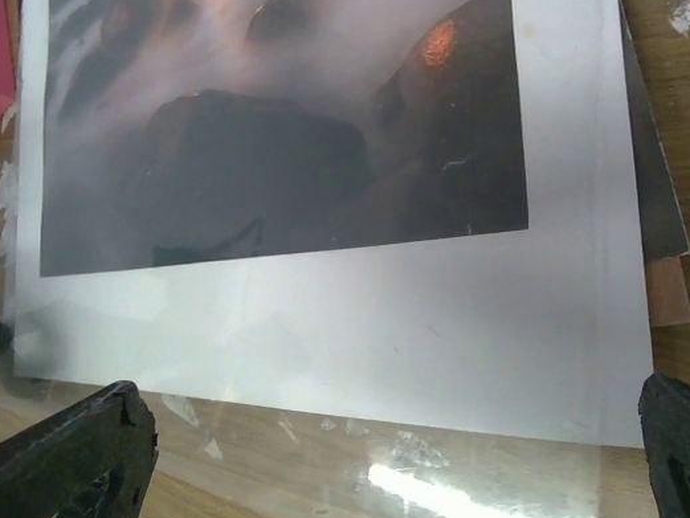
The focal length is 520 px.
Do you think the brown backing board located at (668, 288) or the mat located at (367, 335) is closer to the camera?

The brown backing board sits closer.

